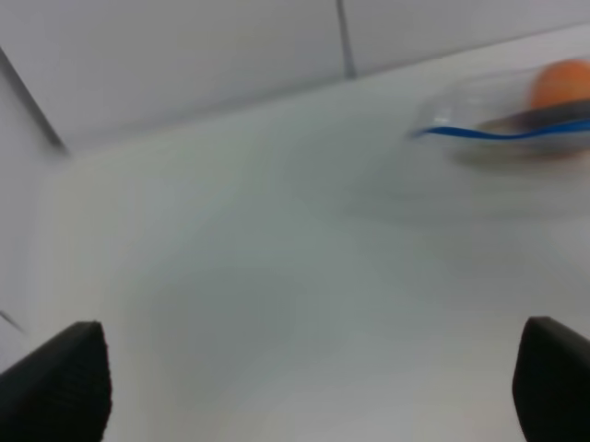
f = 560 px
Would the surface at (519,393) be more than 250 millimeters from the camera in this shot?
no
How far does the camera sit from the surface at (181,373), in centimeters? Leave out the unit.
49.3
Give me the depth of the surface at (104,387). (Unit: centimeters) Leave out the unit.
12.2
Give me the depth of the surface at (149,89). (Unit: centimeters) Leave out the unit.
69.6
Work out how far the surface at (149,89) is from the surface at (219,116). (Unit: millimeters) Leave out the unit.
94
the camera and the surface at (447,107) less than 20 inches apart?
no
